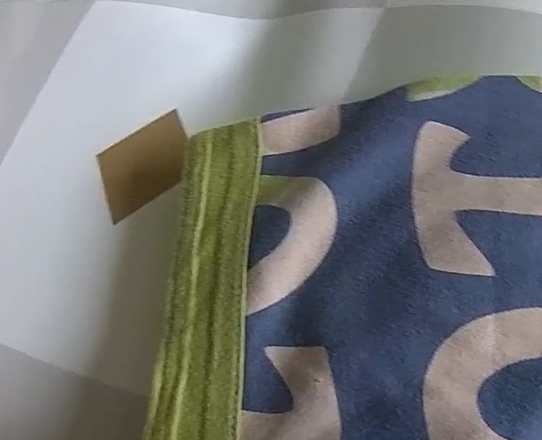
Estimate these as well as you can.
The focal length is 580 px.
sensor-to-pixel column 538, row 199 distance - 16.7 cm
pixel column 322, row 152 camera depth - 20.1 cm
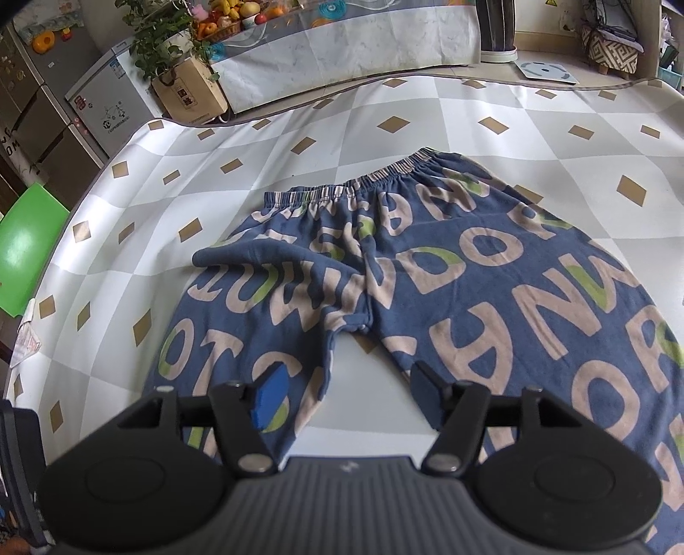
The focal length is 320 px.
sensor-to-pixel column 266, row 177 distance - 52.9 cm
pixel column 127, row 403 camera depth - 32.5 cm
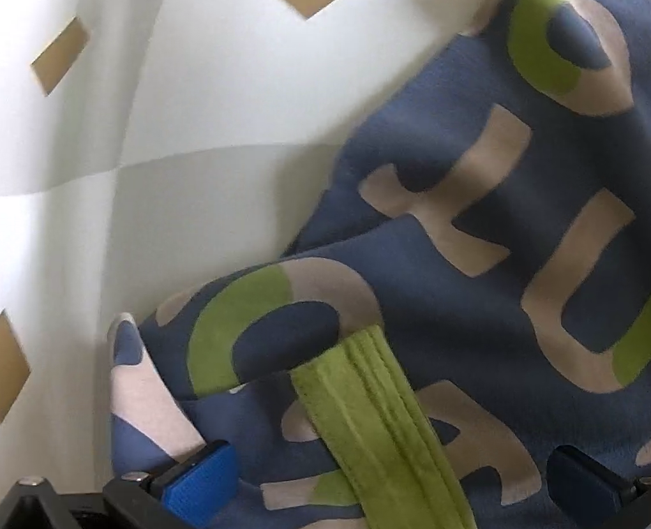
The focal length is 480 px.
sensor-to-pixel column 163, row 37 distance - 22.2 cm
pixel column 566, row 104 camera depth - 16.5 cm
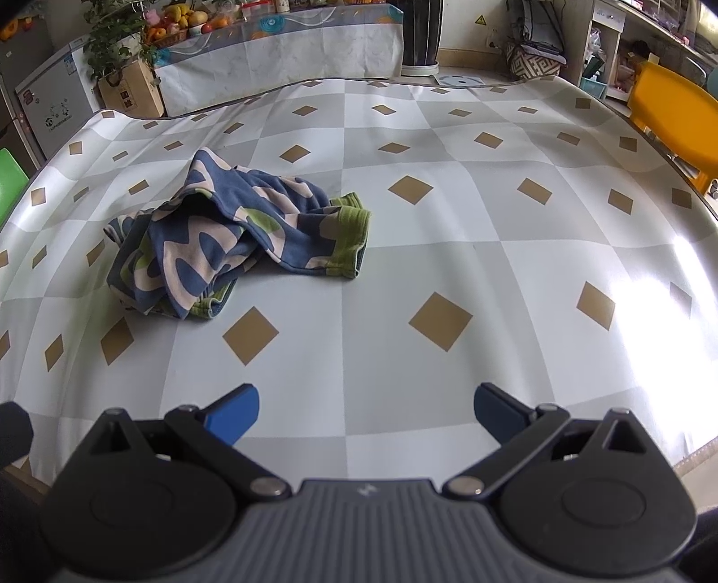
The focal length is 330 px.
sensor-to-pixel column 212, row 66 distance - 116.9 cm
pixel column 292, row 144 camera depth - 54.5 cm
